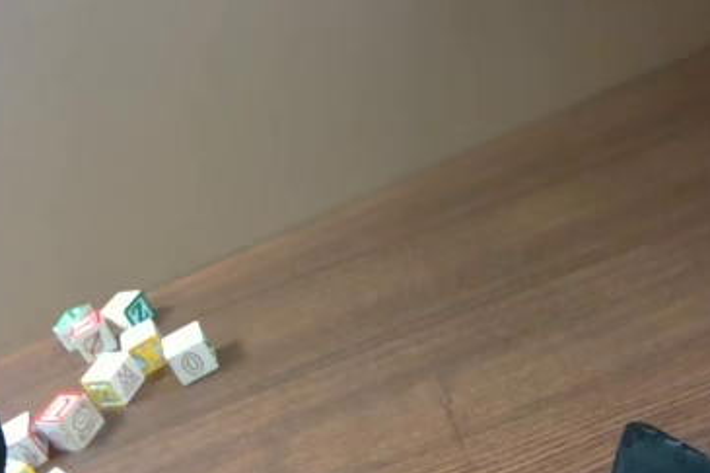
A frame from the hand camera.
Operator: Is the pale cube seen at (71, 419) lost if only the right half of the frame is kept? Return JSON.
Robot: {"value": "yes"}
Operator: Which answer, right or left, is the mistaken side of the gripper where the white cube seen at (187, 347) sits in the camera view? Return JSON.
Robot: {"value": "right"}
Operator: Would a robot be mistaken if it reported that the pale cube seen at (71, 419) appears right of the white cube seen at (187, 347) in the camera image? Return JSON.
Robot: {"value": "yes"}
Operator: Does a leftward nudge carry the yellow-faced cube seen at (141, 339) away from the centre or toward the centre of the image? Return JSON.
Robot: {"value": "away from the centre"}
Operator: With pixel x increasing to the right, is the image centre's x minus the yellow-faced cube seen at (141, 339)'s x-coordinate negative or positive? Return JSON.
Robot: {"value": "positive"}
